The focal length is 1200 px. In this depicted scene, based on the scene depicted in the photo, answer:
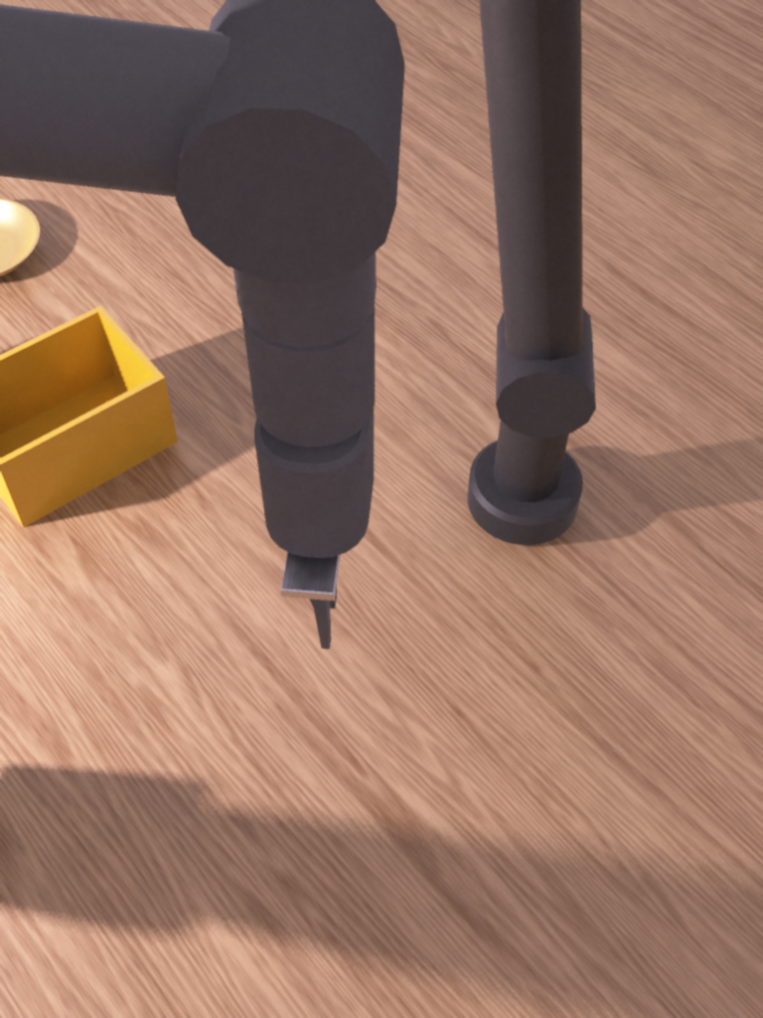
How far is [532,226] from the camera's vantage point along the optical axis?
2.319 feet

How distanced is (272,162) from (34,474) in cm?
63.8

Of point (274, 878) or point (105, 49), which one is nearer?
point (105, 49)

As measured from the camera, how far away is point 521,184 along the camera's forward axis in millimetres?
684

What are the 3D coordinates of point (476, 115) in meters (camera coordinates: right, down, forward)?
(0.100, -0.415, 1.267)

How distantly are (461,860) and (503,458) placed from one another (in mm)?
294

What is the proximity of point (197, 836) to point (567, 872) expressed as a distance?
0.811 feet

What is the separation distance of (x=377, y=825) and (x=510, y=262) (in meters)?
0.380

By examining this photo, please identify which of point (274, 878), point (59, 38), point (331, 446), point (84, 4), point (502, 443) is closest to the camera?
point (59, 38)

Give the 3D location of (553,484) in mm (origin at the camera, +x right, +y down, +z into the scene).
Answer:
(132, -19, 919)

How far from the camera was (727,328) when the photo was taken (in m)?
1.085

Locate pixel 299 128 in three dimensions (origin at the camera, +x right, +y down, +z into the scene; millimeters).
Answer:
(-22, -101, 320)

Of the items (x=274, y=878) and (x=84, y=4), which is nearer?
(x=274, y=878)

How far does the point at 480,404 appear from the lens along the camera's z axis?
1.030 meters

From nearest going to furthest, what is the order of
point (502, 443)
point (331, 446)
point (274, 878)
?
point (331, 446), point (274, 878), point (502, 443)

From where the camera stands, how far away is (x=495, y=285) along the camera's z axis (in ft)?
3.660

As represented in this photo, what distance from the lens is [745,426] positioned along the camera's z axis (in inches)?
40.01

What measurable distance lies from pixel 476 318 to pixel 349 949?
1.871ft

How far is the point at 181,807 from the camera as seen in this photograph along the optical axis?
32.06 inches

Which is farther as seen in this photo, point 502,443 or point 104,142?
point 502,443

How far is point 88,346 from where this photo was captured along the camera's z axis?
39.38 inches

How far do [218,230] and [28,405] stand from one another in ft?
2.285

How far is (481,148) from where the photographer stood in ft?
4.051
